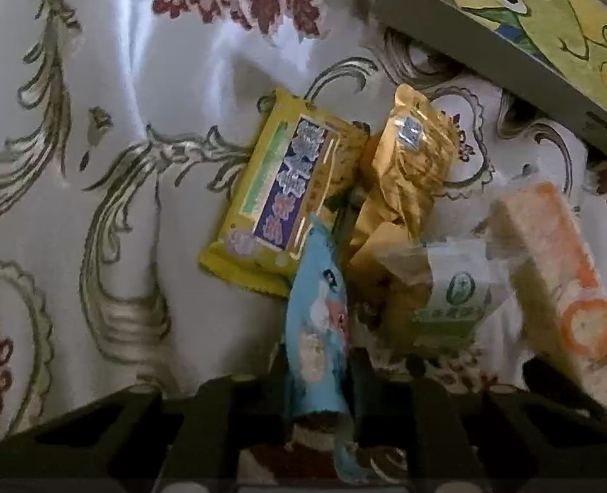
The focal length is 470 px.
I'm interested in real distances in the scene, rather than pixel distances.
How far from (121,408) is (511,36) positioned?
13.97 inches

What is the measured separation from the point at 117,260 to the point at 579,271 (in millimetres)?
189

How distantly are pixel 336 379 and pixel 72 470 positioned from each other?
0.085m

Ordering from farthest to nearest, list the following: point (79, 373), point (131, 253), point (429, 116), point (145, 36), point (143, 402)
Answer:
point (429, 116) → point (145, 36) → point (131, 253) → point (79, 373) → point (143, 402)

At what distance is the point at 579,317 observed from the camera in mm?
170

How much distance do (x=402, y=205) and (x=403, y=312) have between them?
50 mm

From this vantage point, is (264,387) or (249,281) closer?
(264,387)

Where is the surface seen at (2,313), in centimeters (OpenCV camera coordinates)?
(-10.8, 2.4, 14.1)

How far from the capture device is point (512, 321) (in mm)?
252

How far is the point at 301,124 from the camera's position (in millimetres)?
230

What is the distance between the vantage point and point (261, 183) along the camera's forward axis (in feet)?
0.692

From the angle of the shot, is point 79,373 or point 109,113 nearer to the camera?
point 79,373

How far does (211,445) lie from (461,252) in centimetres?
14.0

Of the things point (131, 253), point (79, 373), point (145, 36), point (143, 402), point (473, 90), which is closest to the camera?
point (143, 402)

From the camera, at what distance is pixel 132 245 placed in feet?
0.545

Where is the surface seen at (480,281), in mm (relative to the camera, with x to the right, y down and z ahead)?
(72, 14, 181)

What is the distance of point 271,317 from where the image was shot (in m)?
0.194

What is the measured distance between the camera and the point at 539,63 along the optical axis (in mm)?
246

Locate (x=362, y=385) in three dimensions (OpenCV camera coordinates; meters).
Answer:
(0.014, 0.033, 0.107)

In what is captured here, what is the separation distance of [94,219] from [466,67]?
0.255 m

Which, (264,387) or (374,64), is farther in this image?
(374,64)

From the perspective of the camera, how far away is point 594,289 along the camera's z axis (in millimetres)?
175

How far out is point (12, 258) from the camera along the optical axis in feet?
0.496
